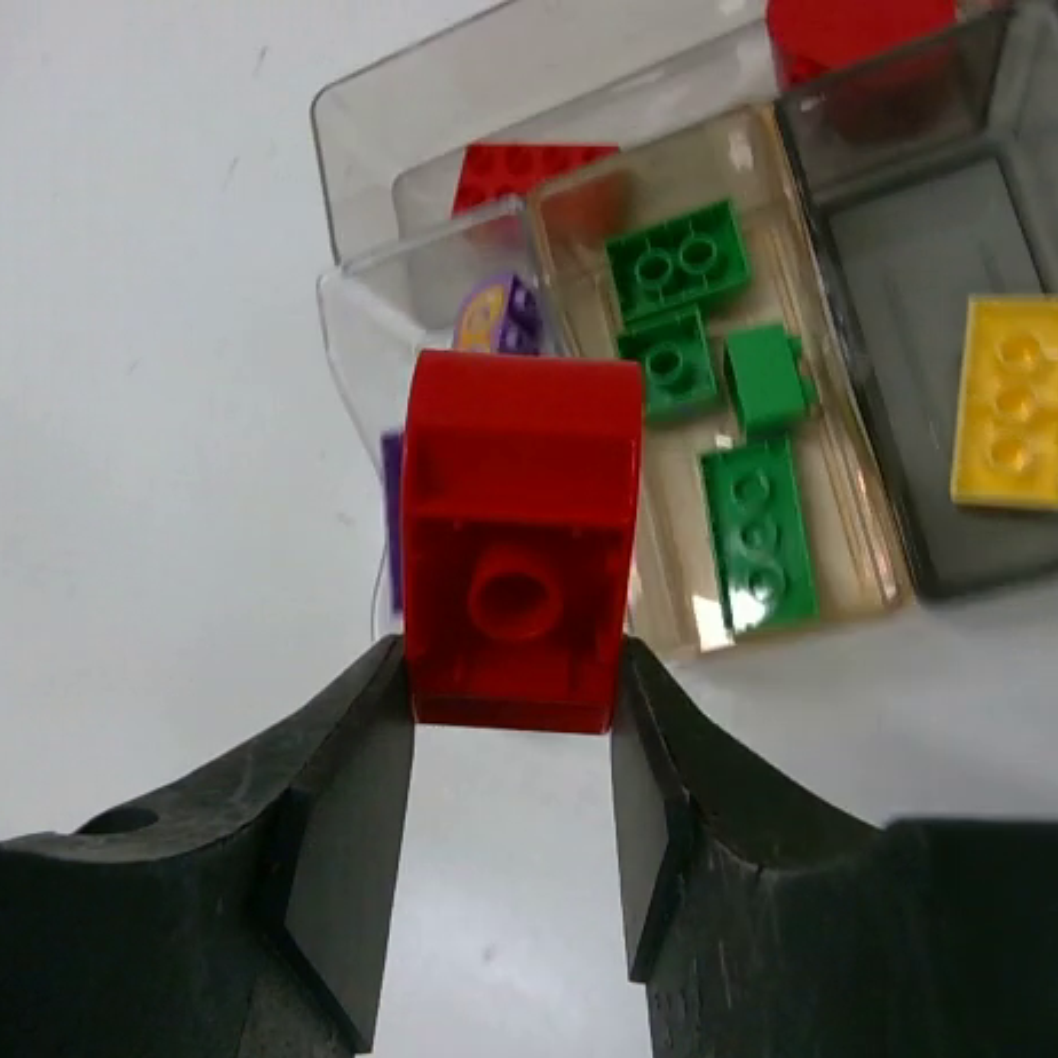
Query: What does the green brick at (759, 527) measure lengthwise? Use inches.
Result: 2.4
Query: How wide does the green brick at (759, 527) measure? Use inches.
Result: 1.2
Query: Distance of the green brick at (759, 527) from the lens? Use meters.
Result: 0.305
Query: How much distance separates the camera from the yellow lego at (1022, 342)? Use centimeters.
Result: 27.3
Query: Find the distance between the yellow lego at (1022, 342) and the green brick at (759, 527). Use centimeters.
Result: 9.8
